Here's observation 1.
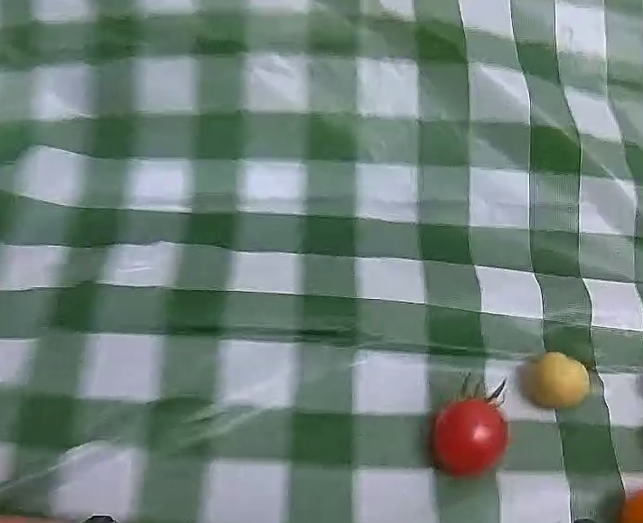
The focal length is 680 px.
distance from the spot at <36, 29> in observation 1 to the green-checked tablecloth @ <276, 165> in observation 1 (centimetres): 16.7
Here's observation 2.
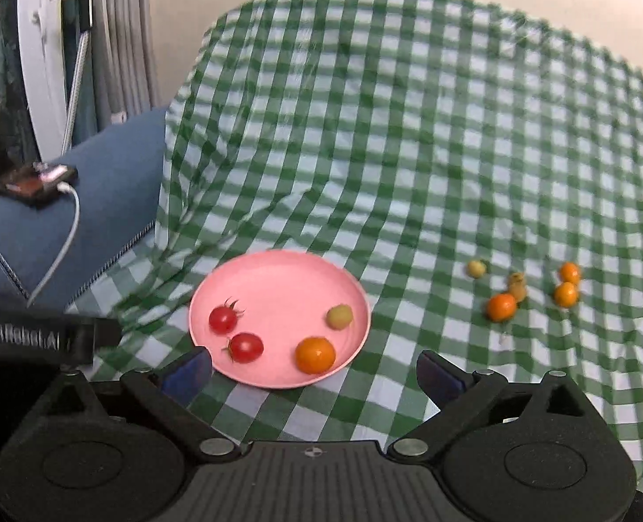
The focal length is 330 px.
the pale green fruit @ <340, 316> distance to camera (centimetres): 36.0
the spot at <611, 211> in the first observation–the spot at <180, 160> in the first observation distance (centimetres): 24.2
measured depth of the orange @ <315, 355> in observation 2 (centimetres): 30.5
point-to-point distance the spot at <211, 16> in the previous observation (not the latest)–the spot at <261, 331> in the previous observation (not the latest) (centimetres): 18.1
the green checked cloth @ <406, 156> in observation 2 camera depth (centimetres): 57.2
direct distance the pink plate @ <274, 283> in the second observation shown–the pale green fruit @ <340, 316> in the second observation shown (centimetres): 10.1
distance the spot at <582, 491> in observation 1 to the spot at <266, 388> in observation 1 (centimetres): 15.0
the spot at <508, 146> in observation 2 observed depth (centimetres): 52.8
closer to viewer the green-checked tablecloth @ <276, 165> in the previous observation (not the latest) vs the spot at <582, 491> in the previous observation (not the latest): spot at <582, 491> in the previous observation (not the latest)
